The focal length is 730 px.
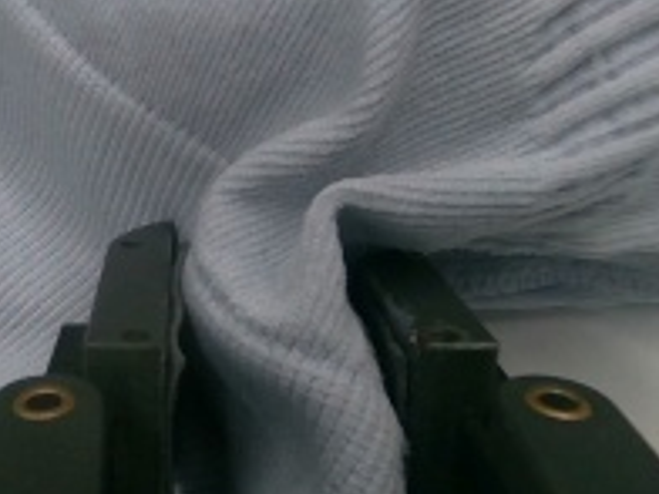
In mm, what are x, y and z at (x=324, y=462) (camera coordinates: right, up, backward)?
(-1, -21, -73)

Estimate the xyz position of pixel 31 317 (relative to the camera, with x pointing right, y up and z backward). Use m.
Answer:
(-0.039, -0.009, -0.091)

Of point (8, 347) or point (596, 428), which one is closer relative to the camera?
point (596, 428)

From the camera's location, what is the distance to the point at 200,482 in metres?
0.081

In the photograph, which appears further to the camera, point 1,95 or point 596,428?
point 1,95

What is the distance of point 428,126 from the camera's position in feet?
0.292

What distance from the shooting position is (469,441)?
7.4cm

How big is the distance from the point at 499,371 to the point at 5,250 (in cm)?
6.3

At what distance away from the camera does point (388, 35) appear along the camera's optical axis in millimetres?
83

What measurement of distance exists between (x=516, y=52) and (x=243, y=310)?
0.043m

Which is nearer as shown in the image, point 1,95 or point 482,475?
point 482,475

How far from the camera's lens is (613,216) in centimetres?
9.6

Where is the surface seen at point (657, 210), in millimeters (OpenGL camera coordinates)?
(38, 4, -96)

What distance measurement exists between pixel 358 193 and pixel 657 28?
37 mm

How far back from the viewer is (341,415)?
0.238 ft

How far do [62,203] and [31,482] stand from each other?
0.156 feet

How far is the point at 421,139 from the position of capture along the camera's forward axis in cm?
9.0

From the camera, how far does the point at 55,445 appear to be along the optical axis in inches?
2.32

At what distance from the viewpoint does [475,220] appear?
0.088 m

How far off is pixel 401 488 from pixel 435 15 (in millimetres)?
51
